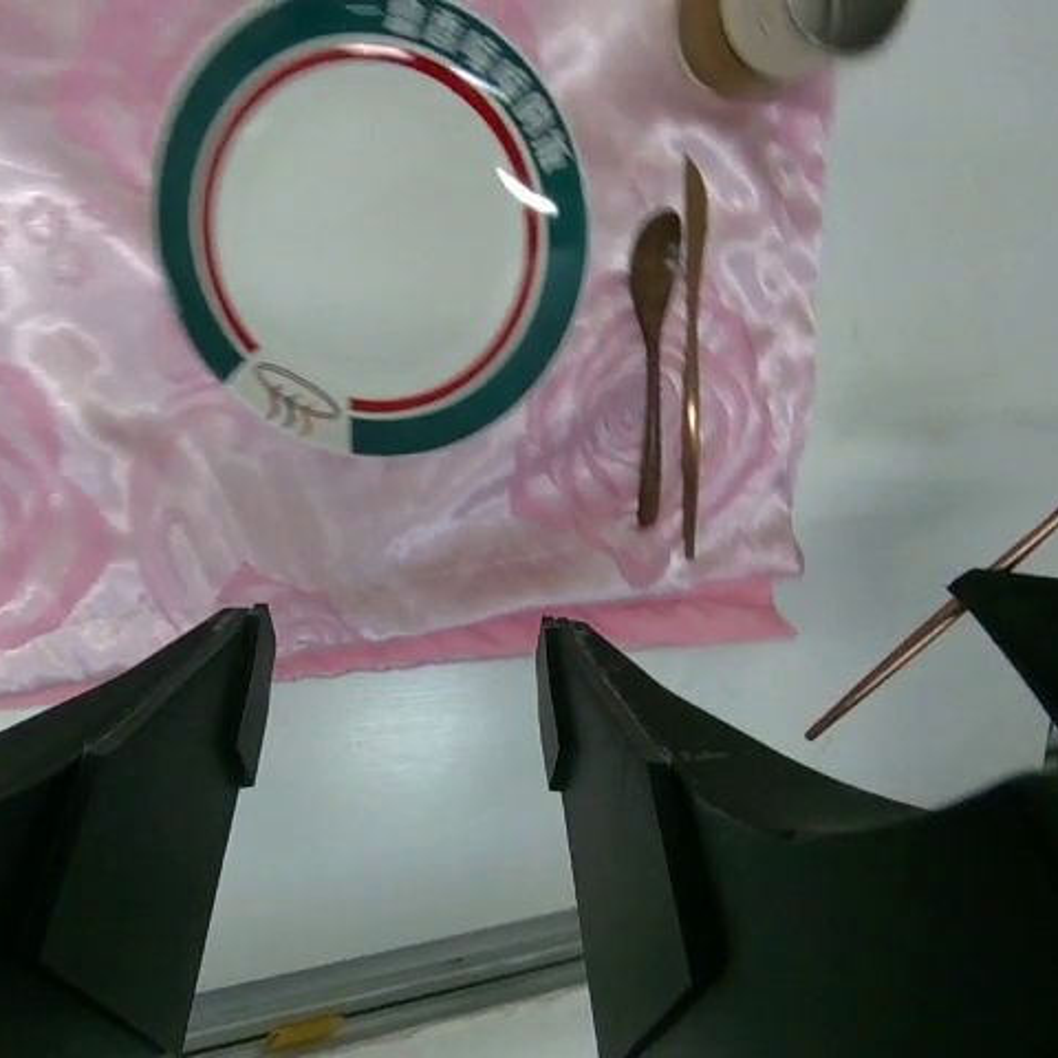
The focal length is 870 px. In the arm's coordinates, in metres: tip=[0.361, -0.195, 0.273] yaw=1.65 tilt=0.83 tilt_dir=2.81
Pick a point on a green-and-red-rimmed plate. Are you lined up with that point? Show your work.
Green-and-red-rimmed plate: at (373, 188)
Spot straight below the gripper: (196, 503)
Gap right in the image ≈ 0.080 m
Gap up in the image ≈ 0.138 m
Image right, in the arm's axes = (cos(yaw), sin(yaw)) = (cos(1.65), sin(1.65)) = (-0.079, 0.997)
Image up, in the arm's axes = (-sin(yaw), cos(yaw)) = (-0.997, -0.079)
Move = gap right × image right + gap up × image up = 0.080 × (-0.079, 0.997) + 0.138 × (-0.997, -0.079) = (-0.144, 0.069) m
Target = tip + move = (0.361, -0.195) + (-0.144, 0.069) = (0.217, -0.126) m
Distance to move = √((-0.144)² + 0.069²) = 0.160 m
Lined up (within 0.02 m)? 0.160 ≥ 0.02, so no
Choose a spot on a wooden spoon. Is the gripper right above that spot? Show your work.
Wooden spoon: at (657, 243)
Spot straight below the gripper: (196, 503)
Gap right in the image ≈ 0.232 m
Gap up in the image ≈ 0.126 m
Image right, in the arm's axes = (cos(yaw), sin(yaw)) = (cos(1.65), sin(1.65)) = (-0.079, 0.997)
Image up, in the arm's axes = (-sin(yaw), cos(yaw)) = (-0.997, -0.079)
Move = gap right × image right + gap up × image up = 0.232 × (-0.079, 0.997) + 0.126 × (-0.997, -0.079) = (-0.144, 0.221) m
Target = tip + move = (0.361, -0.195) + (-0.144, 0.221) = (0.217, 0.026) m
Distance to move = √((-0.144)² + 0.221²) = 0.264 m
Lined up (within 0.02 m)? 0.264 ≥ 0.02, so no
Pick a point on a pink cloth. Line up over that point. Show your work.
Pink cloth: at (1, 486)
Spot straight below the gripper: (196, 503)
Gap right in the image ≈ -0.077 m
Gap up in the image ≈ 0.009 m
Image right, in the arm's axes = (cos(yaw), sin(yaw)) = (cos(1.65), sin(1.65)) = (-0.079, 0.997)
Image up, in the arm's axes = (-sin(yaw), cos(yaw)) = (-0.997, -0.079)
Move = gap right × image right + gap up × image up = -0.077 × (-0.079, 0.997) + 0.009 × (-0.997, -0.079) = (-0.003, -0.077) m
Target = tip + move = (0.361, -0.195) + (-0.003, -0.077) = (0.358, -0.272) m
Distance to move = √((-0.003)² + (-0.077)²) = 0.077 m
Lined up before moving (within 0.02 m)? 0.077 ≥ 0.02, so no
